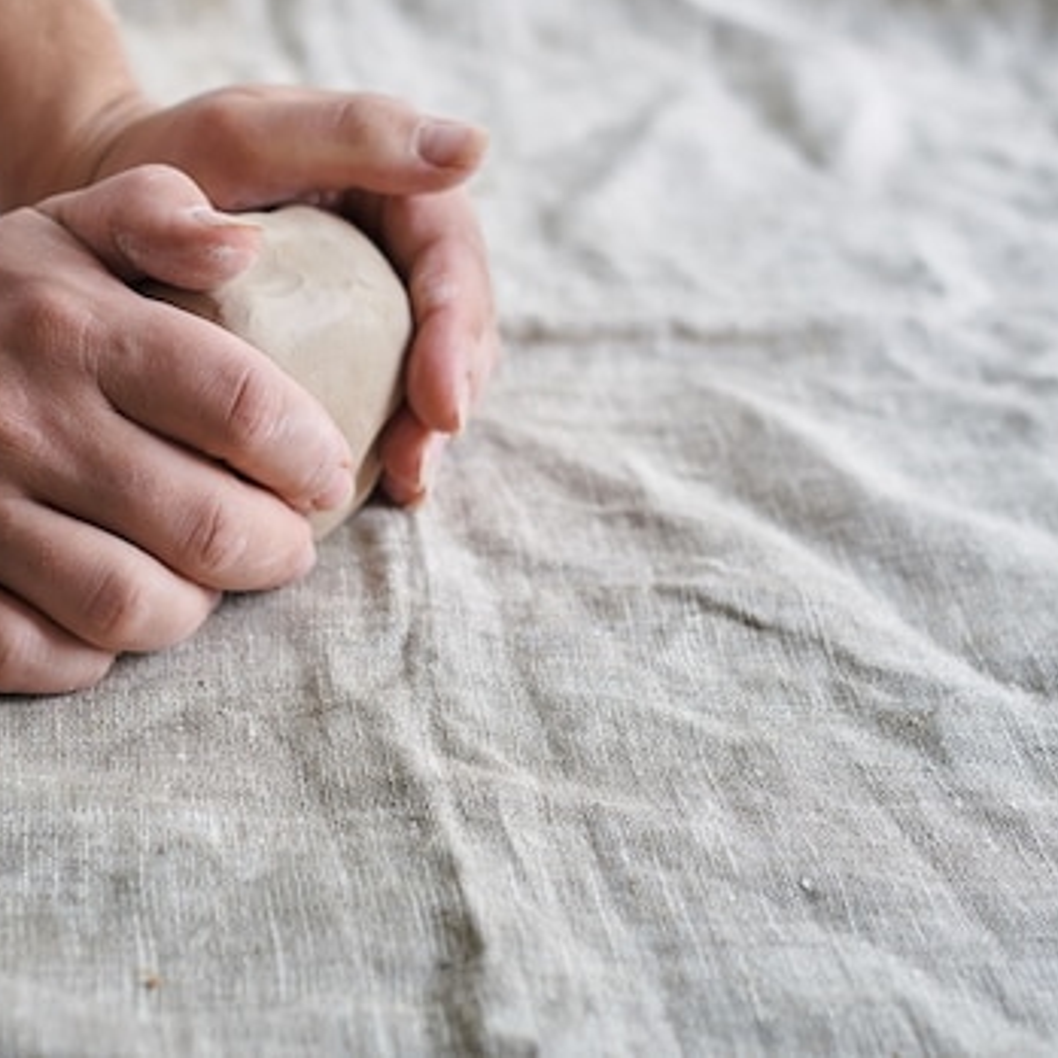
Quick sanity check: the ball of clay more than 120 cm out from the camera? nope
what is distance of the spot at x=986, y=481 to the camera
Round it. 87 cm
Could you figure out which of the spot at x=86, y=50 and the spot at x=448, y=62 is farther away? the spot at x=448, y=62
